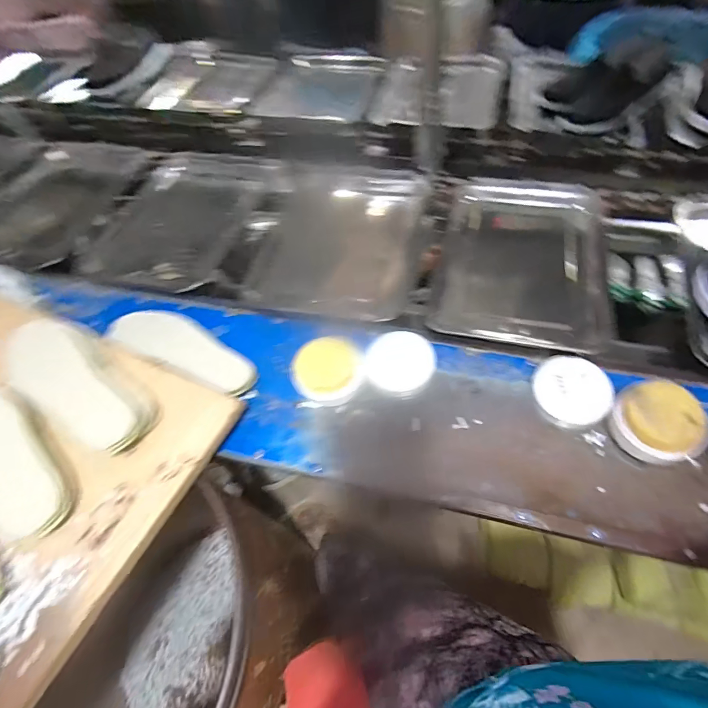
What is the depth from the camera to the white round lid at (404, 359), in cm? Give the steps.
Edge pixels: (363, 363), (436, 363)
Physical span across the line of sight ≈ 11.0 cm
Apparent span = 436 - 363 = 73 px
Focal length ≈ 380 px
Distance = focal length · physical span / apparent span = 380 · 11.0 / 73 = 57.3 cm
